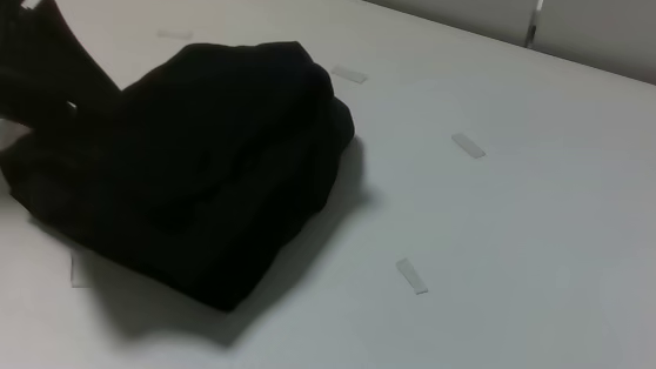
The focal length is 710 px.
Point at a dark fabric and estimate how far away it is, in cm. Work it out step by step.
Location: (213, 163)
Edges: (100, 253), (279, 43)
Size in pixels = √((279 - 100)² + (253 - 43)²) = 276 px
Actual size ≈ 17.2 cm
Distance = focal length · actual size / size in pixels = 710 · 17.2 / 276 = 44.2 cm
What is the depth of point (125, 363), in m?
0.409
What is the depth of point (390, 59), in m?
0.632
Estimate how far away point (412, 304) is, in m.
0.457
